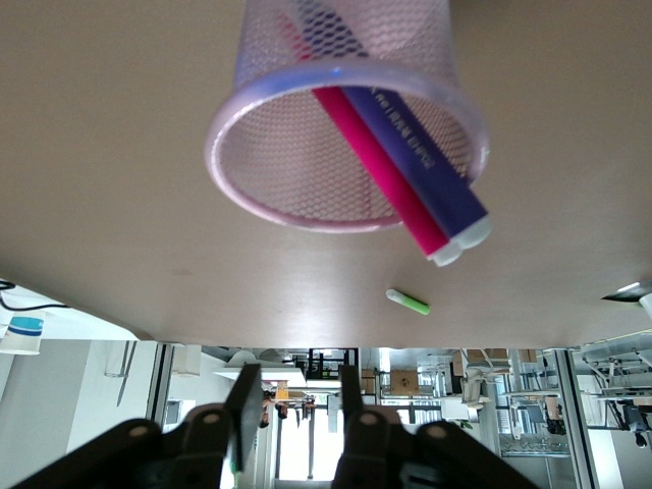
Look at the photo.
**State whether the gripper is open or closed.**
Open

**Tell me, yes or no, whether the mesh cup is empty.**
No

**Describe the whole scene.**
The view appears upside down, showing a plain tabletop with a mesh cup holding a pink pen and a dark blue or purple pen, and a small green and white object lying nearby. Black gripper fingers reach in from the bottom edge of the image. Beyond the table is a cluttered room with metal framing, shelves and boxes.

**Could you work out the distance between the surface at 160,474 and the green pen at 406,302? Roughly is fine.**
543 millimetres

